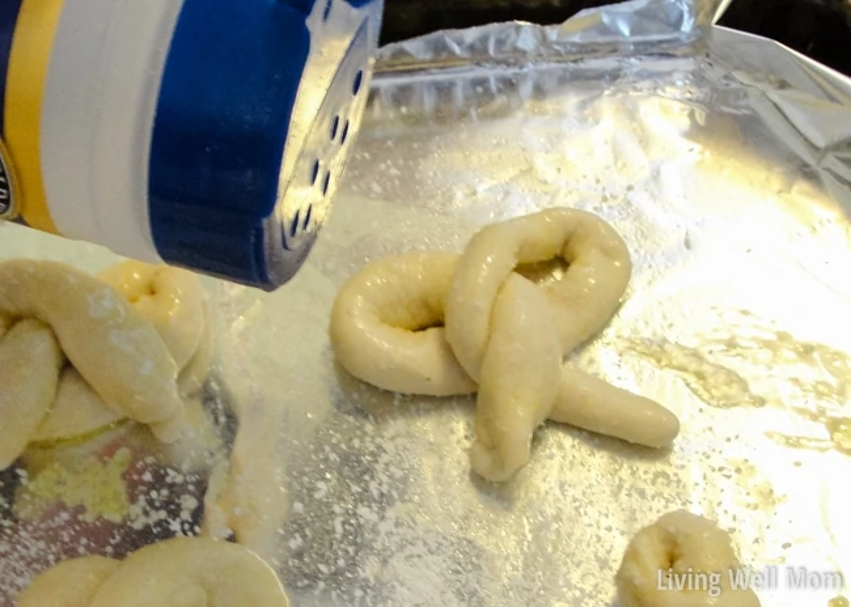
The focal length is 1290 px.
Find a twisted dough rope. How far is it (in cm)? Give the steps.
Position in the image: (500, 332)
Endpoints: (335, 304), (678, 421)
Apparent span = √((678 − 335)² + (421 − 304)²) = 362 px
Physical span ≈ 10.5 cm
Distance from the camera = focal length × physical span / apparent span = 1290 × 10.5 / 362 = 37.4 cm
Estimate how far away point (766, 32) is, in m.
0.466
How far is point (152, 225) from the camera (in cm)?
28.3
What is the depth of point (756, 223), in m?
0.428
